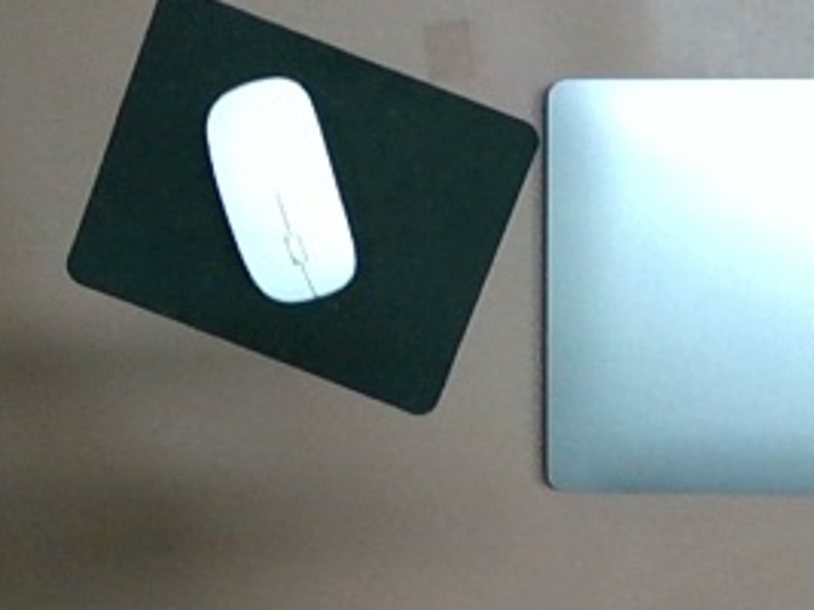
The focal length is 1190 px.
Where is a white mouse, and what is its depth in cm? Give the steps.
Position in the image: (266, 141)
Opposite edges: (245, 83), (312, 296)
Span in the image = sqrt((312 - 245)^2 + (296 - 83)^2) = 223 px
Physical span ≈ 11.1 cm
Depth = focal length * physical span / span in the image = 1190 * 11.1 / 223 = 59.2 cm
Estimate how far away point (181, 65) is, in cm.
60.3
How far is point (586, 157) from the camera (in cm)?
59.4
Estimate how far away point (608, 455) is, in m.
0.61
